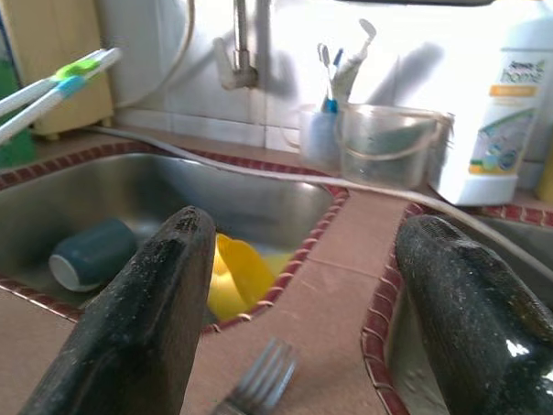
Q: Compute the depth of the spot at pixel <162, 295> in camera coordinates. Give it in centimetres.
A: 6.3 centimetres
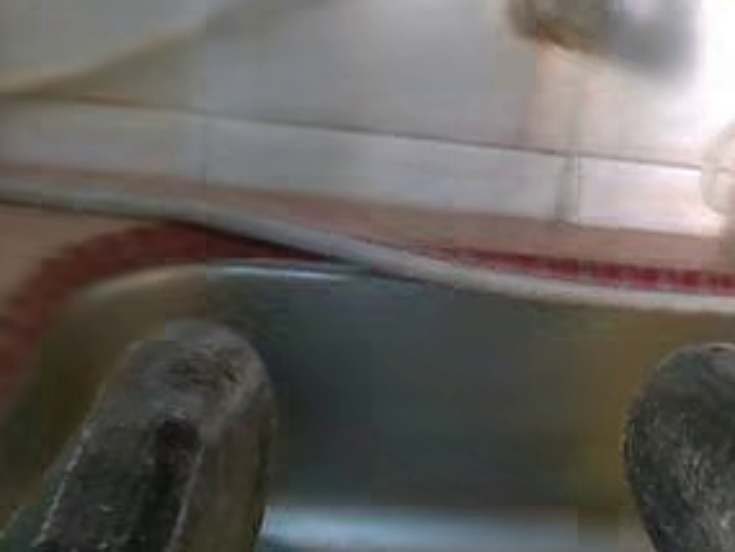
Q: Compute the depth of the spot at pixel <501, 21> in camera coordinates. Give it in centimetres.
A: 51.5 centimetres
